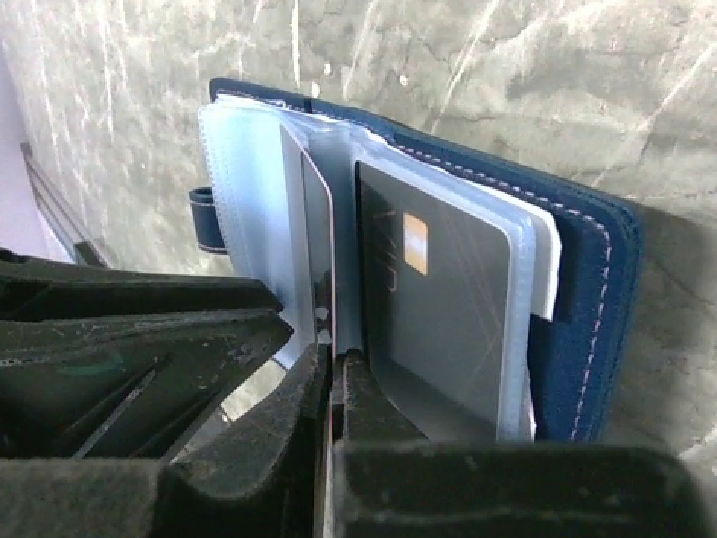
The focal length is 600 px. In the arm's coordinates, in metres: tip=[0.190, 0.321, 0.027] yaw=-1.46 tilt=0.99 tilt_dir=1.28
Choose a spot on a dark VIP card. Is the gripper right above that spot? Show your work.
Dark VIP card: pixel (434, 259)
Spot straight below the gripper: (370, 343)
Offset right in the picture ≈ 0.023 m
Offset up in the picture ≈ 0.037 m
Picture right, in the arm's axes = (cos(yaw), sin(yaw)) = (cos(-1.46), sin(-1.46)) = (0.111, -0.994)
Picture up, in the arm's axes = (-sin(yaw), cos(yaw)) = (0.994, 0.111)
Move = offset right × picture right + offset up × picture up = 0.023 × (0.111, -0.994) + 0.037 × (0.994, 0.111) = (0.039, -0.019) m
New position = tip + move = (0.190, 0.321) + (0.039, -0.019) = (0.229, 0.302) m
Distance to move = √(0.039² + (-0.019)²) = 0.043 m
Lined up (within 0.02 m)? 0.043 ≥ 0.02, so no
